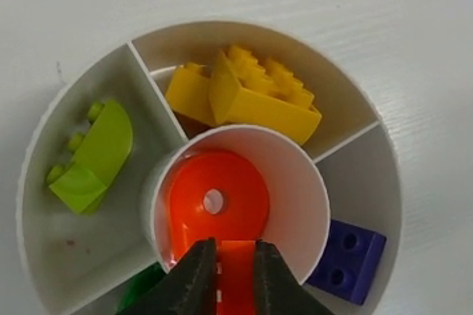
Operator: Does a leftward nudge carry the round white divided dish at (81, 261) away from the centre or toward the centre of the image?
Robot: away from the centre
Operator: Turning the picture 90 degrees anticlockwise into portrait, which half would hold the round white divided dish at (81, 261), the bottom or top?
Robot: bottom
